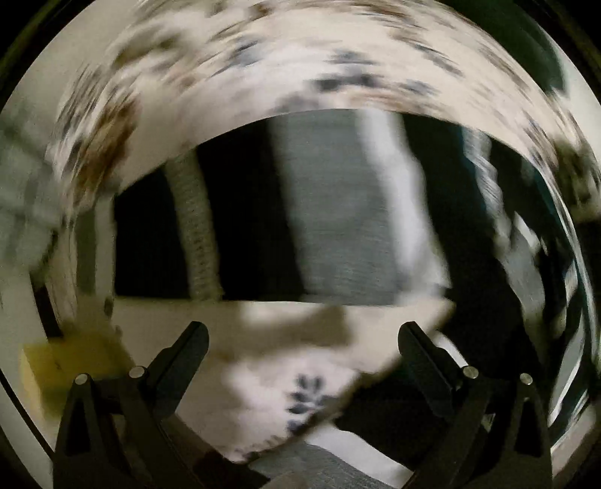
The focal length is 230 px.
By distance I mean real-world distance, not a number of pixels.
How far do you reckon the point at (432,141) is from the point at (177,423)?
approx. 35.9 centimetres
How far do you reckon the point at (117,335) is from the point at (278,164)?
approx. 22.0 centimetres
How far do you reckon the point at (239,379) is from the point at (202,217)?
approx. 13.3 centimetres
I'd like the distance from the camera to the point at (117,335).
approx. 15.9 centimetres
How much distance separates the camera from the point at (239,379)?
approx. 16.0 centimetres
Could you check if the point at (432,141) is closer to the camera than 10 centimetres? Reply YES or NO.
NO
